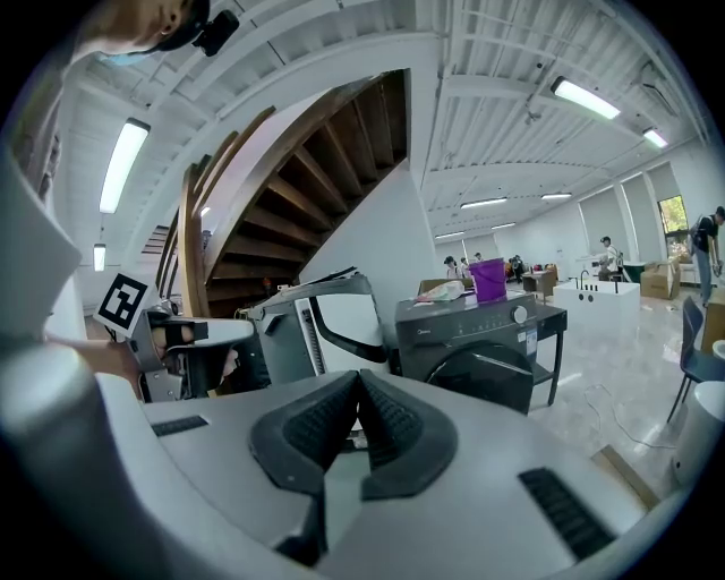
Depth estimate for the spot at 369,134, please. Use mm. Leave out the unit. 1295
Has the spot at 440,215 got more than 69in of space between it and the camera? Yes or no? yes
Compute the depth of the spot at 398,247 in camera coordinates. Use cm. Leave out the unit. 200.7
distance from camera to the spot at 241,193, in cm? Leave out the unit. 92.6
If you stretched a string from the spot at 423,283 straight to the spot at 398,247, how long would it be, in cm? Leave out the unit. 69.6
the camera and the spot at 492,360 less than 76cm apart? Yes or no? yes
